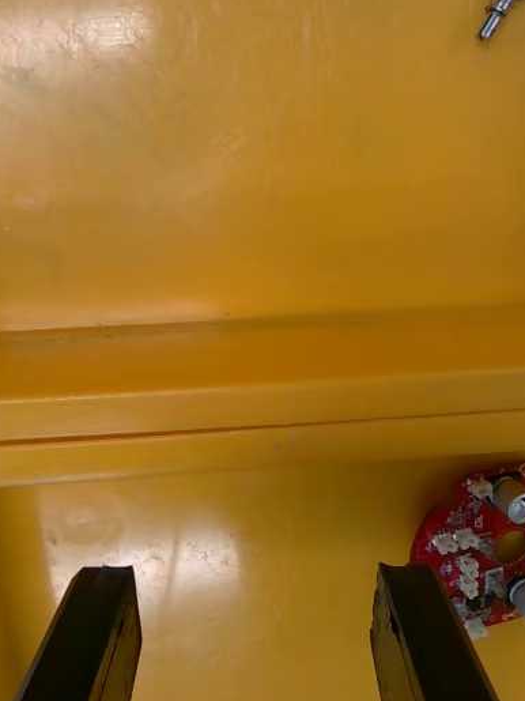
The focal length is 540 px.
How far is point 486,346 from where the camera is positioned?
7.64 inches

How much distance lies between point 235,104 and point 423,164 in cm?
7.9

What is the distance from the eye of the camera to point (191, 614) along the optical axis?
0.278 meters

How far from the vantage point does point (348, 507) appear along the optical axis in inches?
10.34

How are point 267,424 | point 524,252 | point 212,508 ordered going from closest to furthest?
point 267,424 → point 524,252 → point 212,508

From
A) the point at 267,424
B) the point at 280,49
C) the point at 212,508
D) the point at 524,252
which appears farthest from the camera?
the point at 212,508

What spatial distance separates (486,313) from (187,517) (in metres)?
0.167

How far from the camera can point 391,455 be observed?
18.5cm

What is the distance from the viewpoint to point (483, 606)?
271 mm

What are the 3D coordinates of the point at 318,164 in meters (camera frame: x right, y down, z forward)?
(0.023, -0.075, 0.213)

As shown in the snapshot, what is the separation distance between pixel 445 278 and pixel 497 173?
0.047 m

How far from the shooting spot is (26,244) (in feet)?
0.715

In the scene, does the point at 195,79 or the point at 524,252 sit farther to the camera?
the point at 524,252

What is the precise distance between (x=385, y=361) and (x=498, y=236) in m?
0.088

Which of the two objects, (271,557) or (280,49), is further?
(271,557)

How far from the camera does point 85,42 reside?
0.643 ft

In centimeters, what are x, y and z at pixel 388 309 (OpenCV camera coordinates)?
(5.5, -1.8, 23.3)

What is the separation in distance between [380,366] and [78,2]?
0.569 ft

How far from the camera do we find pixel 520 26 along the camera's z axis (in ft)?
0.657

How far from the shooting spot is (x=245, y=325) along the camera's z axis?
0.228m

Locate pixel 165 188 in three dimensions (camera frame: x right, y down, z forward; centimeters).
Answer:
(-3.9, -6.5, 21.4)

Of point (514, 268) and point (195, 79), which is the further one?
point (514, 268)

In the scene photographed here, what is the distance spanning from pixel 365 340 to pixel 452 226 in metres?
0.065
